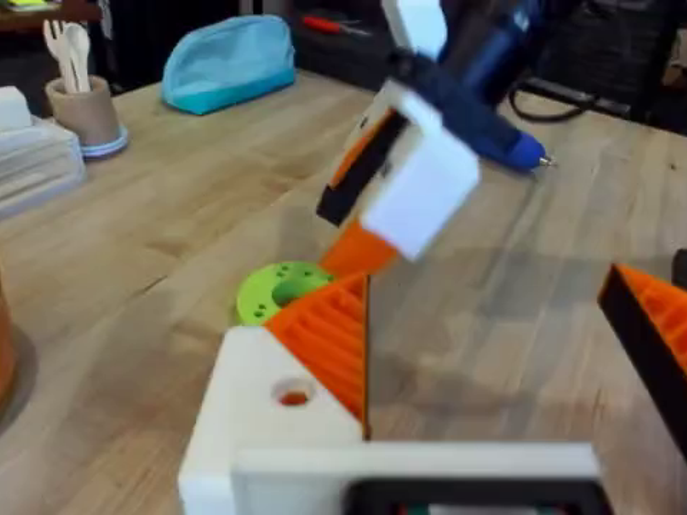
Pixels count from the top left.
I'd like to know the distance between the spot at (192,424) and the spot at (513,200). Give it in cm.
42.5
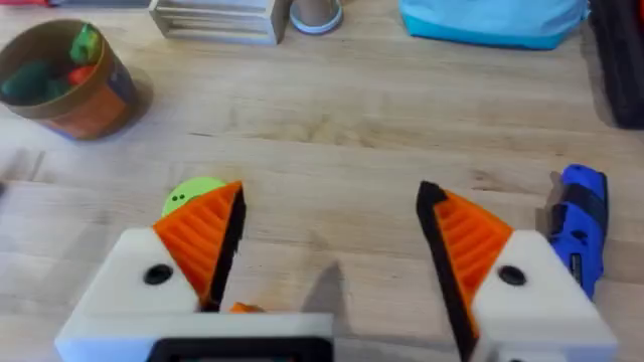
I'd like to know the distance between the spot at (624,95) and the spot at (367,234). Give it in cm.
34.8
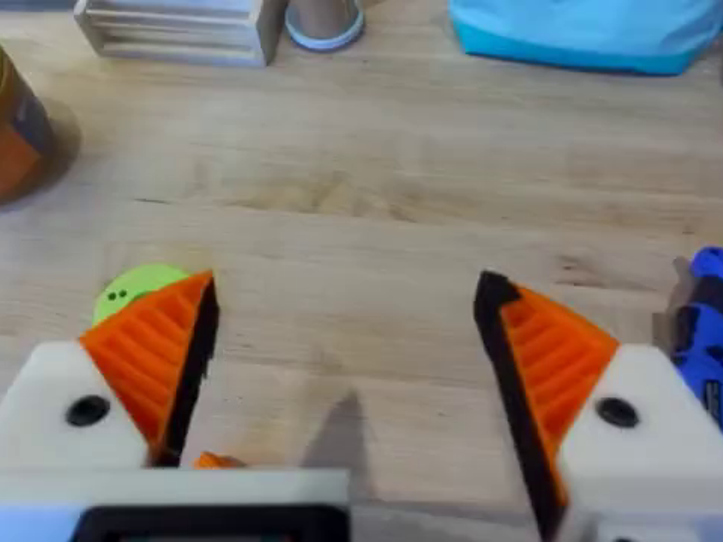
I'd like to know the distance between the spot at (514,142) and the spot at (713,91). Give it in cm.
19.3
